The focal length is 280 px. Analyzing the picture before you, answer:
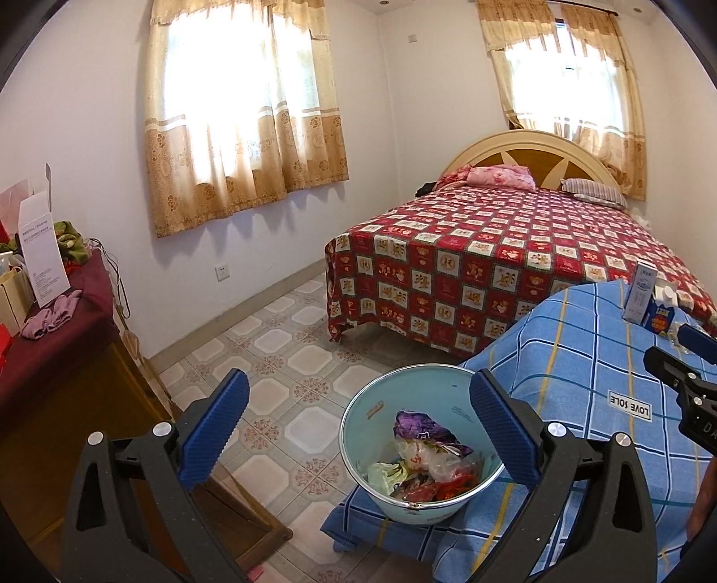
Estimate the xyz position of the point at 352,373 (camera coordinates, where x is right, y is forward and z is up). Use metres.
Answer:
(-0.028, 1.215, -0.357)

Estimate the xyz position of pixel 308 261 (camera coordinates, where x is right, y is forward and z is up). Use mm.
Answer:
(-392, 2136, 262)

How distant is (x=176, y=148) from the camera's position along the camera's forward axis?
1031mm

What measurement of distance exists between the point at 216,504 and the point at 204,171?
1493mm

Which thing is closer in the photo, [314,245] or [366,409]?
[366,409]

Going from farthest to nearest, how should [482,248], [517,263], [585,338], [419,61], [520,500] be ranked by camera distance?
[419,61], [482,248], [517,263], [585,338], [520,500]

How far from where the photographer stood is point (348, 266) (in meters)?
1.167

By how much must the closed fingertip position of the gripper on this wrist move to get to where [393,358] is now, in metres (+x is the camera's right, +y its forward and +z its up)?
(0.163, 1.139, -0.265)

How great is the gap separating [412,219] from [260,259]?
109.0cm

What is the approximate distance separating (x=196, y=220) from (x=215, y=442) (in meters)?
1.507

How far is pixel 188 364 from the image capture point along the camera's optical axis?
4.392 feet

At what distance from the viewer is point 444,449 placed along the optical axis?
1.235 feet

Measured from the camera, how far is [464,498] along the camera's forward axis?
0.683 ft

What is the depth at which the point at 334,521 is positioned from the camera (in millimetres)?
394

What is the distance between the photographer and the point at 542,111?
67.29 inches

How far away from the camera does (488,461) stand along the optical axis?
311 millimetres

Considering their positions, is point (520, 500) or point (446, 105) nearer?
point (520, 500)

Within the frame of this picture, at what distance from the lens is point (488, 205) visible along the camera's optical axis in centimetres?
141.0

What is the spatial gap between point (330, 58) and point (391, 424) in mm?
2417

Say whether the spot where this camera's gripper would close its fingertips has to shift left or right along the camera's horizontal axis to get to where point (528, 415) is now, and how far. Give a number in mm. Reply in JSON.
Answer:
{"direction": "right", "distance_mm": 57}

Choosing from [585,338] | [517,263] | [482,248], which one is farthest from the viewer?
[482,248]

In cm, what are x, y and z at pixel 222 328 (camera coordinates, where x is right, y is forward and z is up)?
(-87.2, 160.5, -21.9)

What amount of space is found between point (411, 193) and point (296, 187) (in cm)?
164.7

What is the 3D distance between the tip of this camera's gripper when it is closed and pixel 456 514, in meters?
0.315

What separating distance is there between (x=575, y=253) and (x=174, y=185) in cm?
174.5

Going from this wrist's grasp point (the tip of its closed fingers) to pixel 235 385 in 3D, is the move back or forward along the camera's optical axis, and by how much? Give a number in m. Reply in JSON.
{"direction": "back", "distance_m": 0.034}

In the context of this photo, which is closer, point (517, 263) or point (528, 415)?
point (528, 415)
